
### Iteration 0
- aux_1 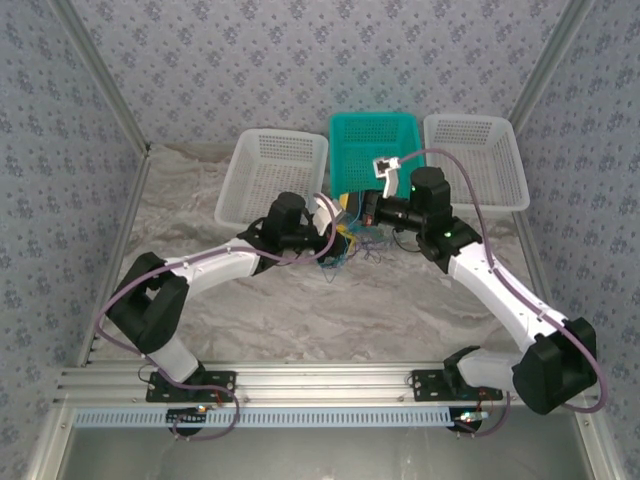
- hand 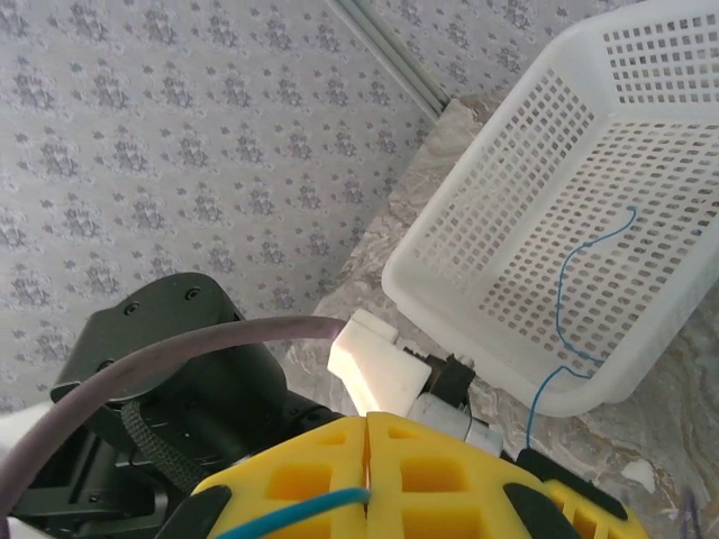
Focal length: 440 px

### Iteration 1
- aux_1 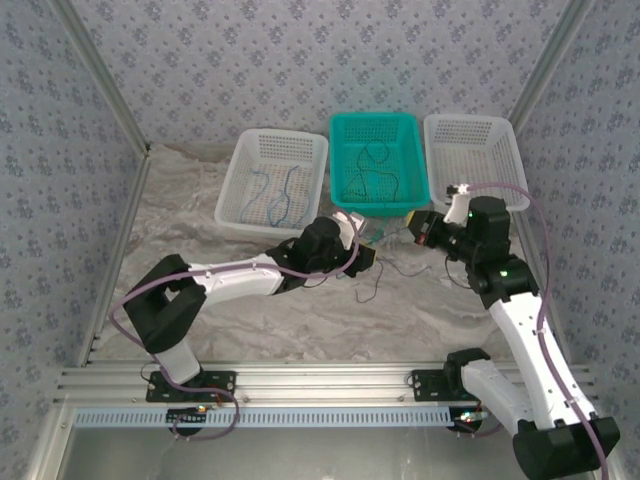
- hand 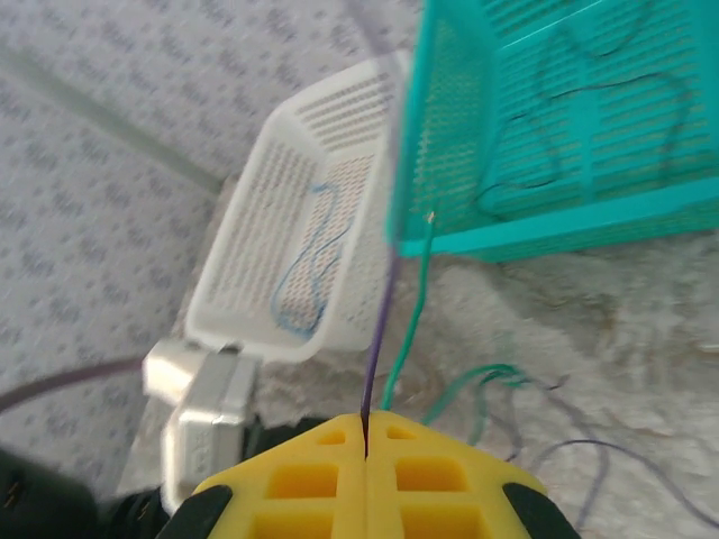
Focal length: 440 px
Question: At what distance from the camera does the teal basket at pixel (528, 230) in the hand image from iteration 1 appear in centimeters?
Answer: Estimated at 27.8 centimeters.

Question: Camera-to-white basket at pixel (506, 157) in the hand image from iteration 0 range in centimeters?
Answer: Somewhere near 47.0 centimeters.

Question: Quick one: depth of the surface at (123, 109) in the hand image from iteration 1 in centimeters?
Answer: Approximately 80.3 centimeters.

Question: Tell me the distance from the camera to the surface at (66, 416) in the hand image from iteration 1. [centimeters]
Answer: The depth is 71.4 centimeters.

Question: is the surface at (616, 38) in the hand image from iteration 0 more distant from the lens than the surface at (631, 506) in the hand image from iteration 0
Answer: yes

